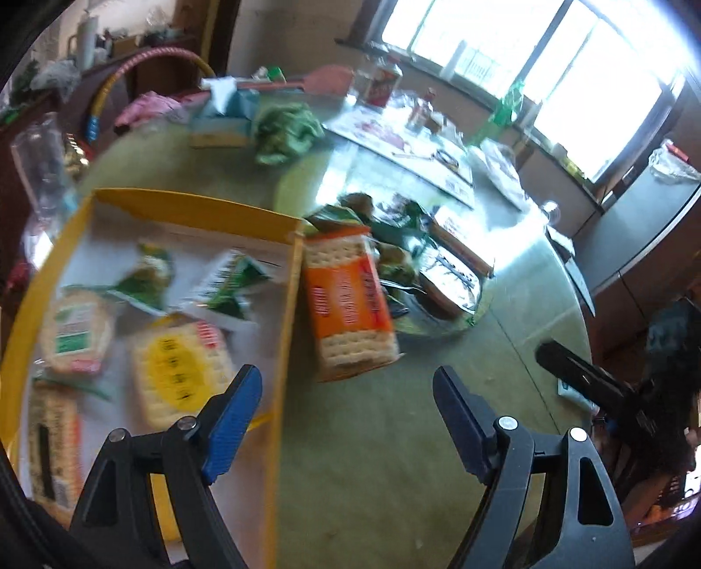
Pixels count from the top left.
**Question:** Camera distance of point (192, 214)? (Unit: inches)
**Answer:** 8.1 inches

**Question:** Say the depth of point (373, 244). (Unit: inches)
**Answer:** 10.4 inches

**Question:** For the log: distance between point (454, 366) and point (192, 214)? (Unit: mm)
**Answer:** 309 millimetres

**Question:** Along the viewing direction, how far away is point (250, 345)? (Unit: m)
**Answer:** 0.184 metres

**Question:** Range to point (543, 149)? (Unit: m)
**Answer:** 1.065 metres

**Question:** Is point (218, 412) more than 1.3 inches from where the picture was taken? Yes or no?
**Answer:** yes

